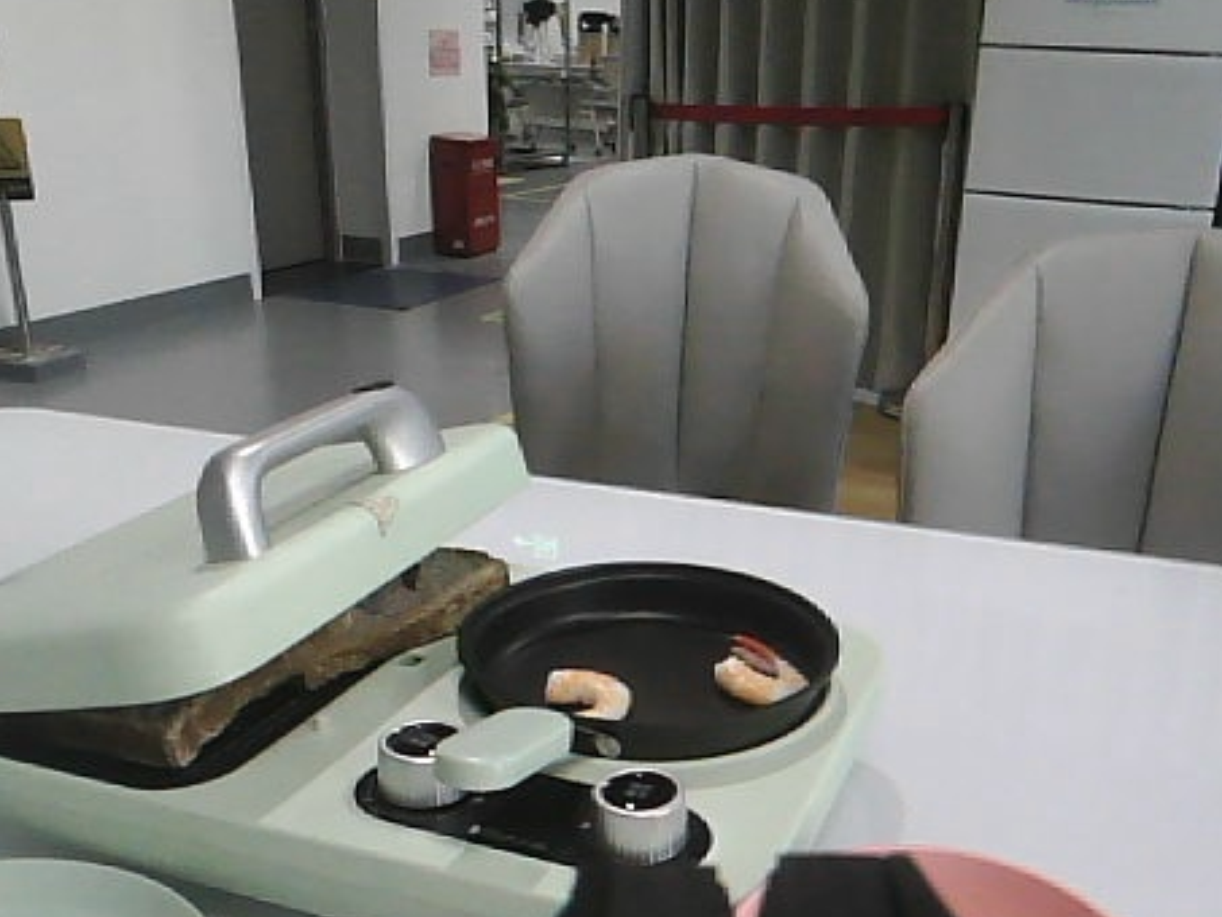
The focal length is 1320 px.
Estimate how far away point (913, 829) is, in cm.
58.3
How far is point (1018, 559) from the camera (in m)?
0.899
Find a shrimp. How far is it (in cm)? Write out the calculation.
Position in the image: (605, 697)
Opposite edges: (546, 694), (629, 694)
Apparent size = 629 - 546 = 83 px
Real size ~ 3.5 cm
Depth = focal length * real size / apparent size = 1320 * 3.5 / 83 = 55.7 cm
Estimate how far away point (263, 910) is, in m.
0.509
